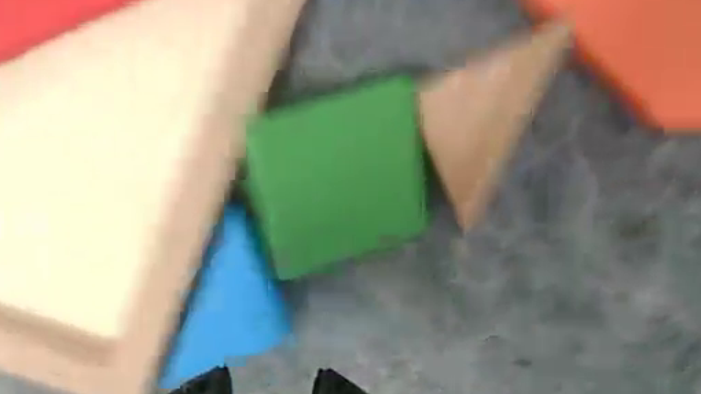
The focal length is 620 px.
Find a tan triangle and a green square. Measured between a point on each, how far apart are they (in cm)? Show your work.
Tan triangle: at (477, 107), depth ≈ 12.8 cm
Green square: at (333, 183), depth ≈ 13.2 cm
Offset across the image ≈ 3.2 cm
Depth offset = 13.2 - 12.8 = 0.4 cm
Distance = √(offset across the image² + depth offset²) = √(3.2² + 0.4²) = 3.2 cm
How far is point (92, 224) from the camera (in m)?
0.141
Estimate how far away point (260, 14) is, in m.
0.124
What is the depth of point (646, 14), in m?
0.123
